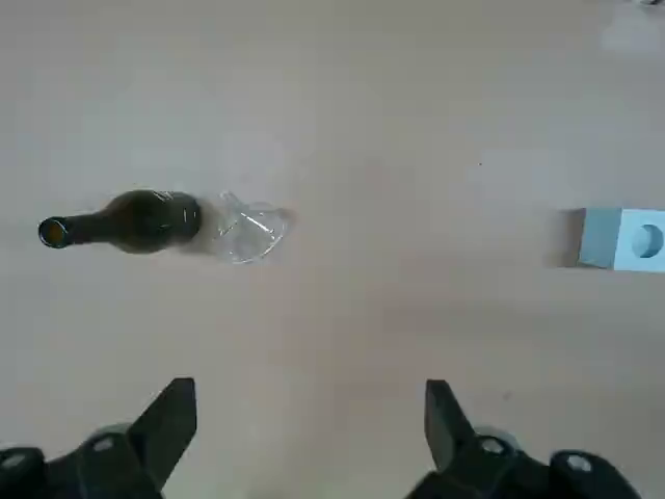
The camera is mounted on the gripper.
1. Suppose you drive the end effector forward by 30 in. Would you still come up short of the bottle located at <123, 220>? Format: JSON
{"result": false}
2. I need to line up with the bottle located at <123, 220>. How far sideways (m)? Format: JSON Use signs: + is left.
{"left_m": 0.240}
